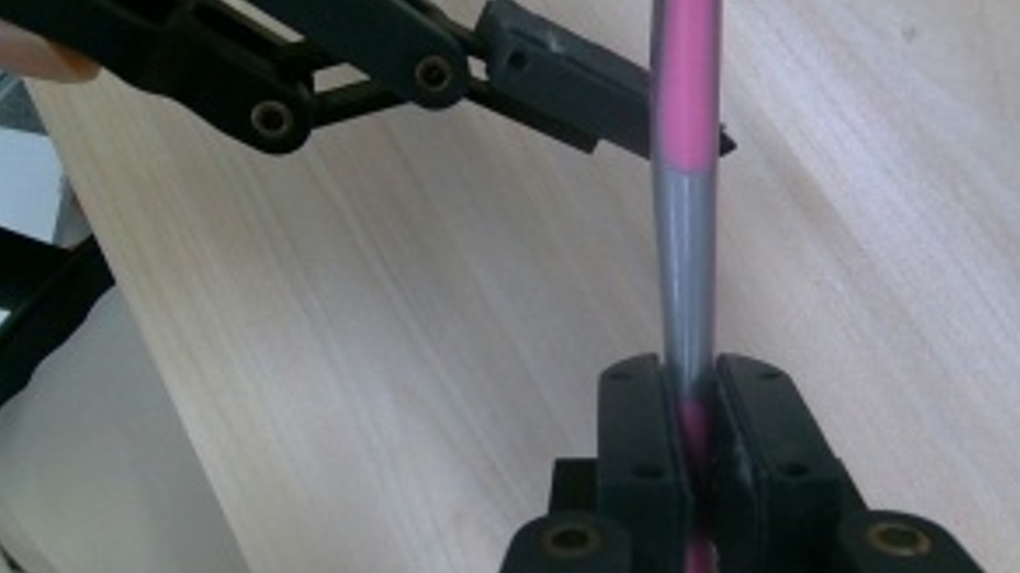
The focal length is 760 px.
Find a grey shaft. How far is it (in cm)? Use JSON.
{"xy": [679, 190], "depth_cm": 8.4}
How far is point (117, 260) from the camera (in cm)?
24.8
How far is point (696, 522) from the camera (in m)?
0.095
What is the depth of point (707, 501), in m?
0.095
